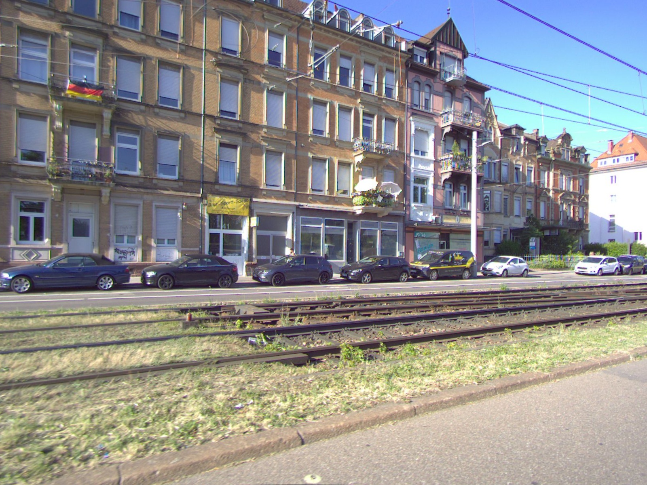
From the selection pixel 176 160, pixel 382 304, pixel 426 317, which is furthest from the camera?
pixel 176 160

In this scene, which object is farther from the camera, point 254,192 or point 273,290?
point 254,192

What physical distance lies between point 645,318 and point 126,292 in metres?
15.1

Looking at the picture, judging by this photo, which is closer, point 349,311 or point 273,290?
point 349,311

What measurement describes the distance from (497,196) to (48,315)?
4375 cm

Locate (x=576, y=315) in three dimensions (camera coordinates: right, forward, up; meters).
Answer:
(5.54, 9.02, -1.54)

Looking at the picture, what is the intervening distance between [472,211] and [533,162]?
2659 centimetres

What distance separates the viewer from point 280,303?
32.7 ft

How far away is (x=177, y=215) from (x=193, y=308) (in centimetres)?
1340

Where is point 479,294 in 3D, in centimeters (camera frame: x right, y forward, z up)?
(503, 1314, -163)

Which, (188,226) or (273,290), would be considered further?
(188,226)

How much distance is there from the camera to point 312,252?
31.7 metres

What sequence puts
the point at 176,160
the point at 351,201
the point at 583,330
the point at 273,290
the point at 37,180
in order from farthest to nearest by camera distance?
the point at 351,201, the point at 176,160, the point at 37,180, the point at 273,290, the point at 583,330

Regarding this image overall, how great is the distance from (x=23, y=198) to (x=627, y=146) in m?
86.0

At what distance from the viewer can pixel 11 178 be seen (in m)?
17.0

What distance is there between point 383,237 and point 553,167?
113 ft

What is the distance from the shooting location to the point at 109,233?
19274 mm

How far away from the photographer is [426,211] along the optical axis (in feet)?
103

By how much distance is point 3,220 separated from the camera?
55.7 ft

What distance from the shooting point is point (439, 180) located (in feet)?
105

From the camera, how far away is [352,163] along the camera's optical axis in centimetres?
2745

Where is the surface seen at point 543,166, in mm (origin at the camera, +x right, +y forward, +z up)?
(27046, 50700, 9012)

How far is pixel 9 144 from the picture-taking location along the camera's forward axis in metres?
17.1
